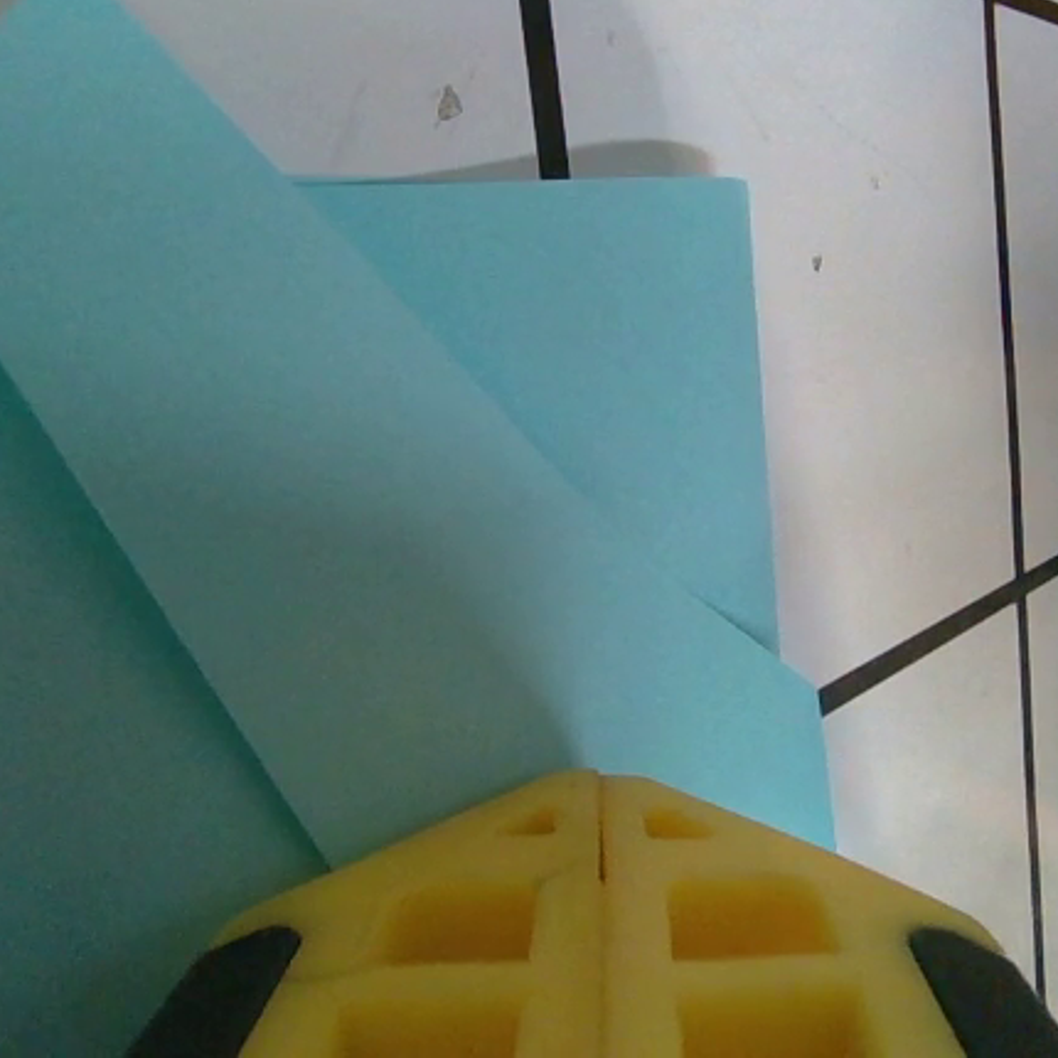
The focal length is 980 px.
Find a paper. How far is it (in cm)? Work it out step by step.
Position in the image: (421, 626)
Endpoints: (195, 654), (468, 377)
Span in pixels = √((468 − 195)² + (654 − 377)²) = 389 px
Physical span ≈ 3.2 cm
Distance from the camera = focal length × physical span / span in pixels = 980 × 3.2 / 389 = 8.1 cm
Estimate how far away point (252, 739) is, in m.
0.074
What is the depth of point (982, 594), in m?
0.159
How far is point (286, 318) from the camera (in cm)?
7.5
